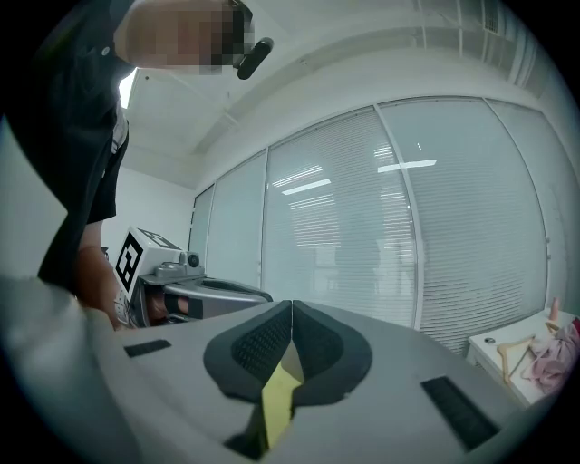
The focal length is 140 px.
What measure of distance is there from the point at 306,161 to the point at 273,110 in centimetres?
115.9

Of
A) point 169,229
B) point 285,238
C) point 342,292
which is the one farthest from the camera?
point 169,229

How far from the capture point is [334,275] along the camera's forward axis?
0.82m

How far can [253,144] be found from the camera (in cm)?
151.1

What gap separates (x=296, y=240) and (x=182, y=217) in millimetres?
2487

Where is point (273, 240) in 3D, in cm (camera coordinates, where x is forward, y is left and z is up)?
(111.8, 15.3, -6.0)

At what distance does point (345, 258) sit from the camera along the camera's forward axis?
79.6cm

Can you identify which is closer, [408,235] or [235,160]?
[408,235]

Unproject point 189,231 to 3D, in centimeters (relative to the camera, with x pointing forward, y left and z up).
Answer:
(232.6, 199.1, 3.6)

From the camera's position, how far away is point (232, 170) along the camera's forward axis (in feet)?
5.54

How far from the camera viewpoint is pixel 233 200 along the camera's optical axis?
1.54 metres

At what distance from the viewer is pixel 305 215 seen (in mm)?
988

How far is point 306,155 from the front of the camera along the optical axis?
1069 mm

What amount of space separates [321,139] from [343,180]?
47.2 centimetres

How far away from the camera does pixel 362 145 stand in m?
0.82

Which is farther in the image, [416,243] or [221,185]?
[221,185]

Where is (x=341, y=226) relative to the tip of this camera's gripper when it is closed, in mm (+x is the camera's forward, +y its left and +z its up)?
(733, -318, 99)

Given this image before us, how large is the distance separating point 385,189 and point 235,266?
4.704 ft

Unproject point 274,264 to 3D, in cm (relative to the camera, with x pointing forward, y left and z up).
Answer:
(107.6, 14.2, -24.6)

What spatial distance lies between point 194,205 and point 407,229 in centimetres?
318.7

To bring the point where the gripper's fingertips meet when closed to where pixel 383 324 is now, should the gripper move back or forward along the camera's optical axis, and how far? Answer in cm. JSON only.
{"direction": "back", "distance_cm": 4.7}

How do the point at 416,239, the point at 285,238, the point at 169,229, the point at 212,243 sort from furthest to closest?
1. the point at 169,229
2. the point at 212,243
3. the point at 285,238
4. the point at 416,239

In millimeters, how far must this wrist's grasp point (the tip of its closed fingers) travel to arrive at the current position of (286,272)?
927

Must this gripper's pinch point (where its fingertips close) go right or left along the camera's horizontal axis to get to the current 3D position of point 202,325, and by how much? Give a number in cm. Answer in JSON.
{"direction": "left", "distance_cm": 4.1}

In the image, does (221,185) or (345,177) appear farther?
(221,185)

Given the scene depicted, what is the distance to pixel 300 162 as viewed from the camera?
42.98 inches

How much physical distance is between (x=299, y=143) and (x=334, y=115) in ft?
1.32
